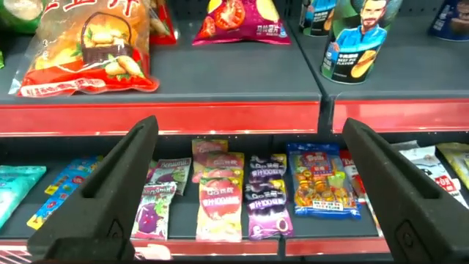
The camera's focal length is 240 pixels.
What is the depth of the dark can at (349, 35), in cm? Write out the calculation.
Real size ≈ 6.1 cm
Edges: (330, 31), (382, 44)
Apparent size = sqrt((382 - 330)^2 + (44 - 31)^2) = 54 px
Depth = focal length * real size / apparent size = 240 * 6.1 / 54 = 27.1 cm
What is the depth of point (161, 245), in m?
0.59
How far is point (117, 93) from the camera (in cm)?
30.1
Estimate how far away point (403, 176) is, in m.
0.09
